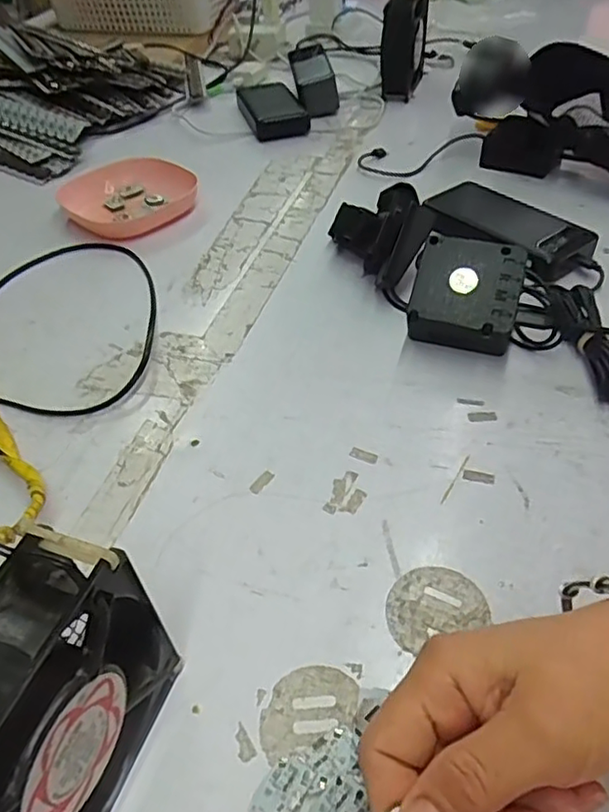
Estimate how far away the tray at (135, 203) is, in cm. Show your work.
Edge pixels: (72, 221), (195, 174)
True size ≈ 14.6 cm
Size in the image = √((195 - 72)² + (221 - 174)²) = 132 px
Focal length ≈ 600 px
Depth = focal length · true size / size in the image = 600 · 14.6 / 132 = 66.4 cm
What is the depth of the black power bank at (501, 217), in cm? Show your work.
Edge pixels: (440, 192), (591, 258)
True size ≈ 15.7 cm
Size in the image = √((591 - 440)² + (258 - 192)²) = 165 px
Depth = focal length · true size / size in the image = 600 · 15.7 / 165 = 57.1 cm
